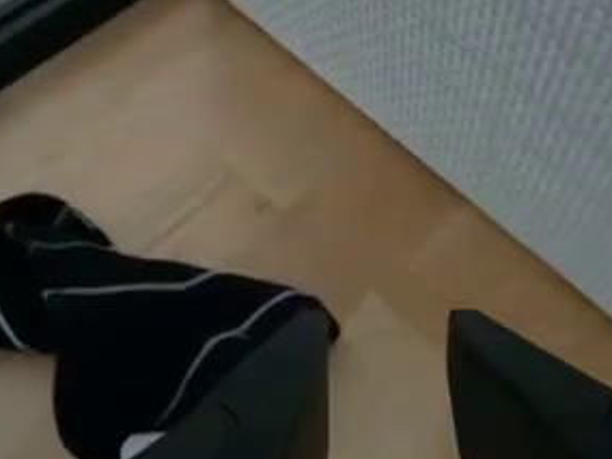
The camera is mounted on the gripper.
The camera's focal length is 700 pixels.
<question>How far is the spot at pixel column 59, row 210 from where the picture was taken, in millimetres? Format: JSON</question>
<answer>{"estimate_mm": 231}</answer>
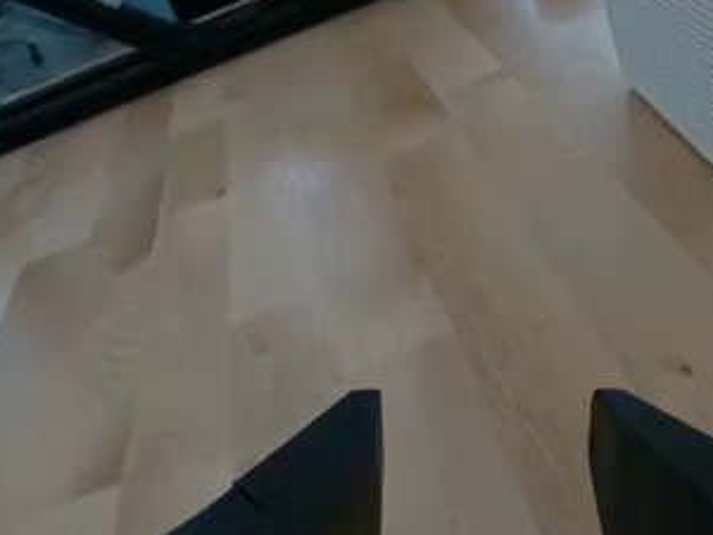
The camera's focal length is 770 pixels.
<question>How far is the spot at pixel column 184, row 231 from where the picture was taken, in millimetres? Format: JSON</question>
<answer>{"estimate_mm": 432}</answer>
